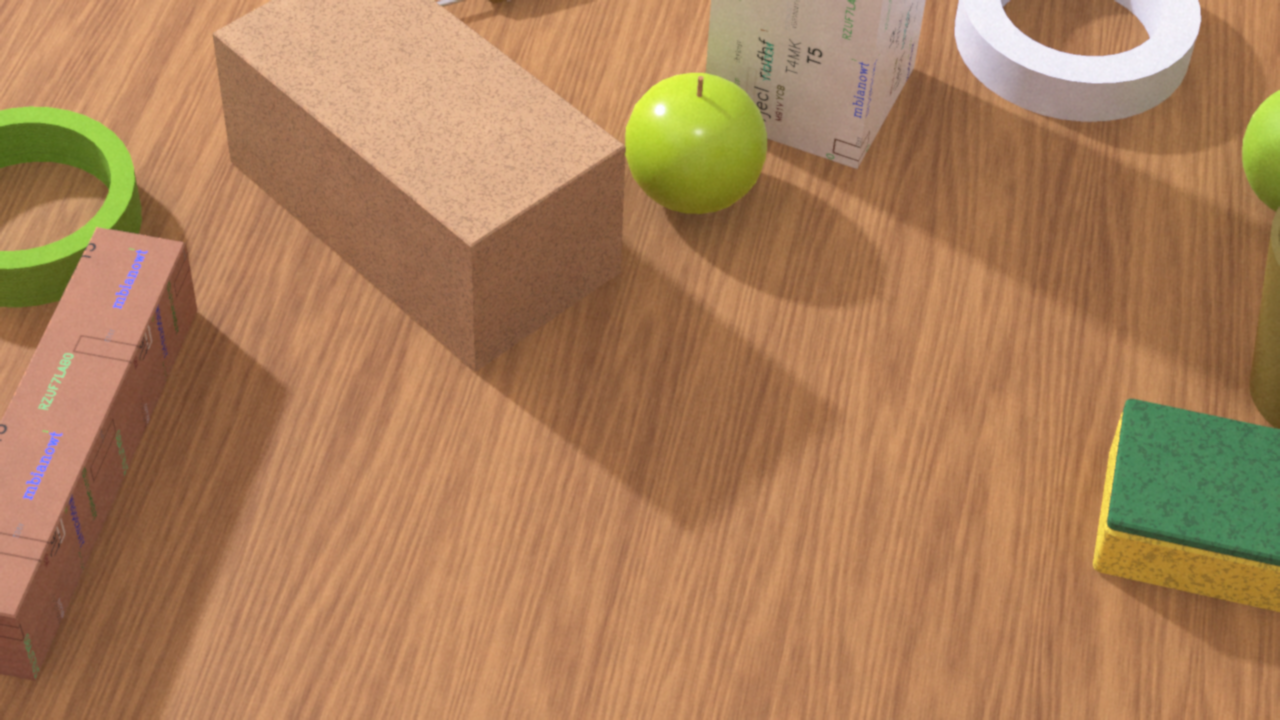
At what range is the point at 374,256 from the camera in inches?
37.58

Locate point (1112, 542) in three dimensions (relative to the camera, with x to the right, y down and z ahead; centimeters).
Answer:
(17.9, 6.9, 87.1)

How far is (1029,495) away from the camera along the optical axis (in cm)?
91.2

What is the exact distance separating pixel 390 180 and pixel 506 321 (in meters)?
0.077

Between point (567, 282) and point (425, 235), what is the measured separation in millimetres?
73

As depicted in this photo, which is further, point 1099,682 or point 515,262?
point 515,262

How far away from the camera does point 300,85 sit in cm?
93.7

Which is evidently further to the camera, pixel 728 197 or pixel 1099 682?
pixel 728 197

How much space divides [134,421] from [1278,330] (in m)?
0.450

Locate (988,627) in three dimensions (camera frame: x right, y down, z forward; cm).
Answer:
(13.2, 10.1, 87.0)

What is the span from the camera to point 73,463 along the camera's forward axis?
2.795 ft

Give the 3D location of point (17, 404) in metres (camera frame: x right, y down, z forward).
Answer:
(-0.236, 0.017, 0.869)

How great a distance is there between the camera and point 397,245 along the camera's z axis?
0.932 metres

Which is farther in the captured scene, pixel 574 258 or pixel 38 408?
pixel 574 258

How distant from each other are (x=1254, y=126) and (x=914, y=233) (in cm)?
15.4

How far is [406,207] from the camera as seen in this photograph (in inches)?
35.73

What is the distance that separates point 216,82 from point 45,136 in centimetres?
8.7

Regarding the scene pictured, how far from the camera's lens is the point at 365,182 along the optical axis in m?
0.923

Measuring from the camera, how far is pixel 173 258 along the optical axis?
920mm

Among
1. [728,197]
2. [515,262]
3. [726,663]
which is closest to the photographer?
[726,663]

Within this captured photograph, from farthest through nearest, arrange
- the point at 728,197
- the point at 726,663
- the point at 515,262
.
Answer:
the point at 728,197 → the point at 515,262 → the point at 726,663

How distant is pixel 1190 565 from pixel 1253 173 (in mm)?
211

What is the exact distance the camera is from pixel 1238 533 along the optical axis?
860 mm
